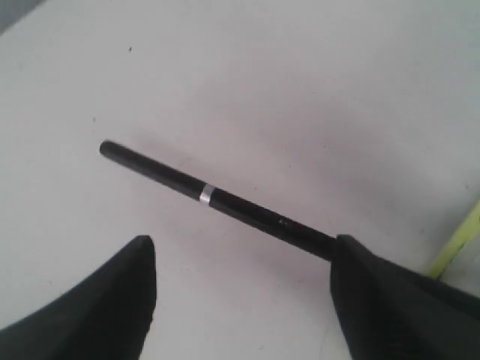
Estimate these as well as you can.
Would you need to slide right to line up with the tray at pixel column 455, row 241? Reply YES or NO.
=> YES
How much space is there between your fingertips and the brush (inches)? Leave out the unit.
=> 2.0
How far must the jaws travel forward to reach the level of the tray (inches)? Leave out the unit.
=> 2.3
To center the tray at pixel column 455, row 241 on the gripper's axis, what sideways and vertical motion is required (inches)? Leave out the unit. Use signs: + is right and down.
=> (4.2, 1.2)
